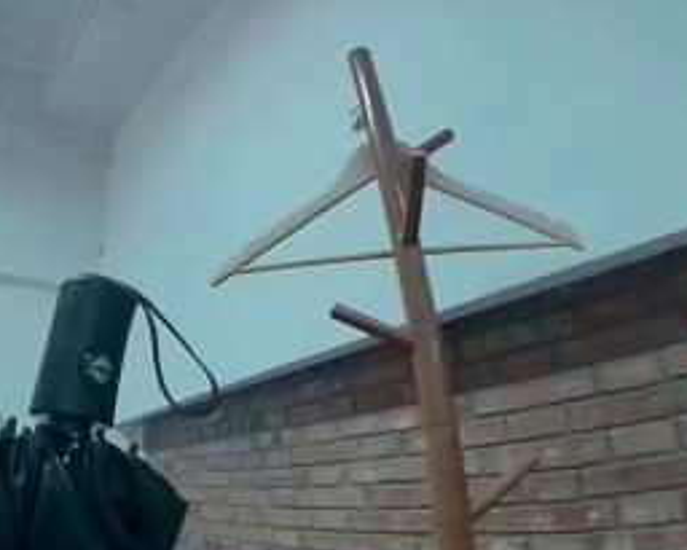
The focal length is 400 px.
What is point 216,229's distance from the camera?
50.22 inches

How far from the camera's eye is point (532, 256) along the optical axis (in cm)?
63.6

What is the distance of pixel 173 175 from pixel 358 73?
127.3 cm

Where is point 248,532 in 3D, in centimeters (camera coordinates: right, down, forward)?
(-29.0, 80.0, 107.6)

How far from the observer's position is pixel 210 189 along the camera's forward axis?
135.1 cm

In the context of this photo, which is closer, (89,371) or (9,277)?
(89,371)

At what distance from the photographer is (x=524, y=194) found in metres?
0.68

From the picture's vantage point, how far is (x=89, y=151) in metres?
2.19

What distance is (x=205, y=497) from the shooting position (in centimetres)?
125.4

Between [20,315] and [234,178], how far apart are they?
1.27 m

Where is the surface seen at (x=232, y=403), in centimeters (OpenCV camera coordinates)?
(-36.6, 42.0, 125.1)

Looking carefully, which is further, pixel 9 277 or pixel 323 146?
pixel 9 277

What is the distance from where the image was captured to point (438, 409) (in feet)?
1.19

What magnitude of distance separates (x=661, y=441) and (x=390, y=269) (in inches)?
22.55

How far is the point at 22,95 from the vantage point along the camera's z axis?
1.84 metres

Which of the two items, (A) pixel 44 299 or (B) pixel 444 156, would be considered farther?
(A) pixel 44 299

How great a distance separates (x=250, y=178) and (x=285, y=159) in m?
0.15
